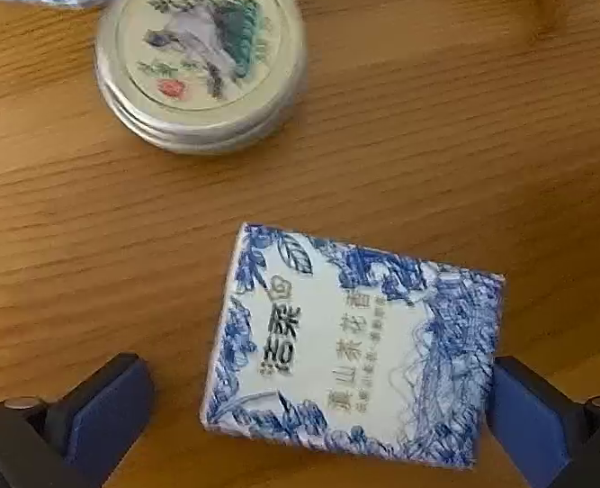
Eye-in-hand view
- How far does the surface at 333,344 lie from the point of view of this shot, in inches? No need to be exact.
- 5 in or so.
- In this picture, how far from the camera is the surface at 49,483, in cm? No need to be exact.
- 8 cm or so.
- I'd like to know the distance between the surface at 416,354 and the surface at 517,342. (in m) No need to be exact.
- I get 0.05 m.
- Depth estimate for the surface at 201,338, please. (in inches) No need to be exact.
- It's 6 in away.
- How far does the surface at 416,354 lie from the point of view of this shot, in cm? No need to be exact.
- That's 13 cm.
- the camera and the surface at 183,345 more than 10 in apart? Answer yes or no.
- No
